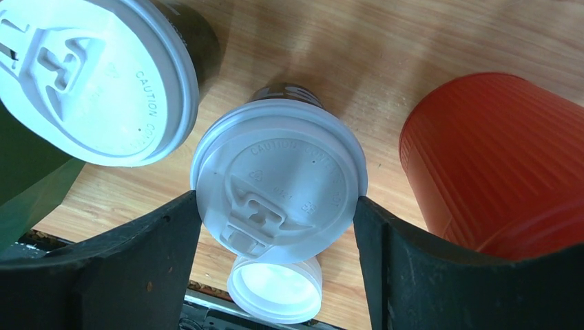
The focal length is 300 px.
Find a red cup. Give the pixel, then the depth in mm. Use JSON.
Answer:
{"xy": [496, 158], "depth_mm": 131}

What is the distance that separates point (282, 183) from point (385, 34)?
0.432 ft

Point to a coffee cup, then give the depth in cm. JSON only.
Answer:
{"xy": [282, 179], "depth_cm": 13.6}

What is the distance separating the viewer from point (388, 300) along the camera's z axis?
9.5cm

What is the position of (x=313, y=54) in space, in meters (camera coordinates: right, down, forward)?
(0.017, -0.077, 0.209)

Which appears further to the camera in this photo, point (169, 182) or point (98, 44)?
point (169, 182)

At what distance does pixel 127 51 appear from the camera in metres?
0.117

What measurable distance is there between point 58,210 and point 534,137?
1.356 feet

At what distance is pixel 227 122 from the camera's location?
0.131 metres

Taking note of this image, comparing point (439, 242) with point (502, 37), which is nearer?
point (439, 242)

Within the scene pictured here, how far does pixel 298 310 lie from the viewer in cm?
29.8

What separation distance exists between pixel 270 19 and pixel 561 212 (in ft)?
0.607

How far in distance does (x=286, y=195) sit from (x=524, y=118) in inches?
4.71

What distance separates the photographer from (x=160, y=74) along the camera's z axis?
0.393 feet

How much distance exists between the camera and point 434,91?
21.0cm

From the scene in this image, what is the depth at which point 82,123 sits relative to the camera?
0.453ft

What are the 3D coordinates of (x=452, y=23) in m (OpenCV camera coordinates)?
(0.106, -0.091, 0.189)

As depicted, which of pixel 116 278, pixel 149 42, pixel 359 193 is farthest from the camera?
pixel 359 193

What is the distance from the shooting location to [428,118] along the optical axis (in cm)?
19.5
